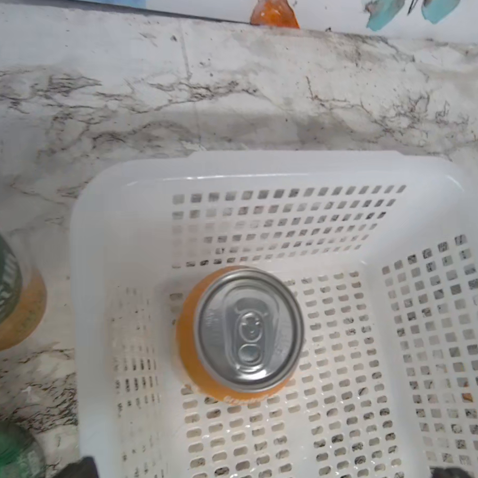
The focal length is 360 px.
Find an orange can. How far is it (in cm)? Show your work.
Pixel: (240, 319)
Edges: (176, 334), (302, 334)
Apparent size = 302 - 176 = 126 px
Real size ~ 6.0 cm
Distance = focal length * real size / apparent size = 360 * 6.0 / 126 = 17.1 cm
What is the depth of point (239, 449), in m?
0.27
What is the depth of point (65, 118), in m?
0.29
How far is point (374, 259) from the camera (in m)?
0.31
